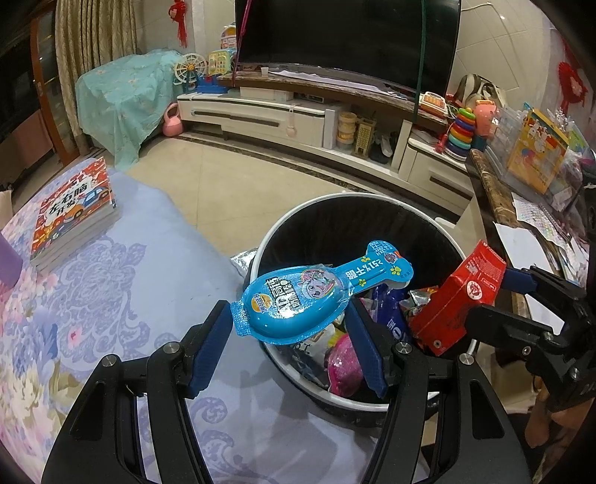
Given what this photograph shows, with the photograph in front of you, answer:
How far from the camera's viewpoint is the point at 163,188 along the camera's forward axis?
43.15 inches

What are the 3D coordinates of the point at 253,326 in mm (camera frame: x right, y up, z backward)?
(-16, -38, -102)

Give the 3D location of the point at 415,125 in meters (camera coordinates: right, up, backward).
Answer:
(0.581, 0.538, -0.812)

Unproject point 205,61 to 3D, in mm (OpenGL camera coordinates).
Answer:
(-582, 1323, -1183)

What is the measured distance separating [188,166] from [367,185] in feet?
3.284

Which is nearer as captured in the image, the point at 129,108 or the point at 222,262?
the point at 222,262

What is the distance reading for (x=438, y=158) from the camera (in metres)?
0.768

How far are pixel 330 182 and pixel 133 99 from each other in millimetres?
1426

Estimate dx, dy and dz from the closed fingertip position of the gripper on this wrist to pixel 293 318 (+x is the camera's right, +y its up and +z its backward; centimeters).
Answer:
(0.3, 0.1, 3.0)

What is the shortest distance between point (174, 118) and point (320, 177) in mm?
1232

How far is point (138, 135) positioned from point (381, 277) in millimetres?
1729

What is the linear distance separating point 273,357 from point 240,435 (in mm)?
62

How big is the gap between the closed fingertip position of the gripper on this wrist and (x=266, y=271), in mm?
55

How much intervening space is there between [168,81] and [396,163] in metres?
1.615

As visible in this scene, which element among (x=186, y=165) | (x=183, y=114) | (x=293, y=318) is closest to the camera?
(x=293, y=318)

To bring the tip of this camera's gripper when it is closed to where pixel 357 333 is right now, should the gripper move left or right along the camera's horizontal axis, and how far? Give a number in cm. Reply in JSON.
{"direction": "right", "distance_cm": 3.2}

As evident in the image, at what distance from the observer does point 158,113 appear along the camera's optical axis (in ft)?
4.191

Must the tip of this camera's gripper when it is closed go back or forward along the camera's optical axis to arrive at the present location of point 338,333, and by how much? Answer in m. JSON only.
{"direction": "forward", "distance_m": 0.046}

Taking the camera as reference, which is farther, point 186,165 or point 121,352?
point 186,165

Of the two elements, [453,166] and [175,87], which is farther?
[175,87]

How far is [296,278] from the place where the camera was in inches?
4.52

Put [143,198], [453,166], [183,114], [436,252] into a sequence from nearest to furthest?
[436,252]
[143,198]
[453,166]
[183,114]

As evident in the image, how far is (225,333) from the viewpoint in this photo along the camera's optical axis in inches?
3.97

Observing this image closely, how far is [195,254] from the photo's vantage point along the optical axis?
0.204 meters

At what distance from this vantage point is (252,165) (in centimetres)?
118.9

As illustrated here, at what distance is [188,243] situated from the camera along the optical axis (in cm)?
21.5

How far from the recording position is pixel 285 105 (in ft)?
3.303
